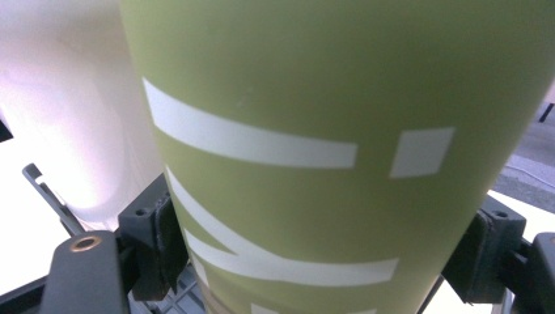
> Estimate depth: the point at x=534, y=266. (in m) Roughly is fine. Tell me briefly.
The camera is 0.06 metres from the point at x=534, y=266.
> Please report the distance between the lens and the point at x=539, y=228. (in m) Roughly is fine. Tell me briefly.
About 0.26 metres from the camera.
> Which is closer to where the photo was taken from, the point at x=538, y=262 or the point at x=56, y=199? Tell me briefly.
It's the point at x=538, y=262.
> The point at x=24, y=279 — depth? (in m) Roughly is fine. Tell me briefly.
Roughly 0.22 metres from the viewpoint.
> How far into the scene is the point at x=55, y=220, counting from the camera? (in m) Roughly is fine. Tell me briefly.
Its depth is about 0.26 metres.
